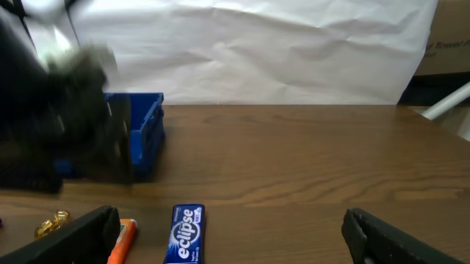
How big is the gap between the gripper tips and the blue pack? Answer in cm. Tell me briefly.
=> 17.3 cm in a straight line.
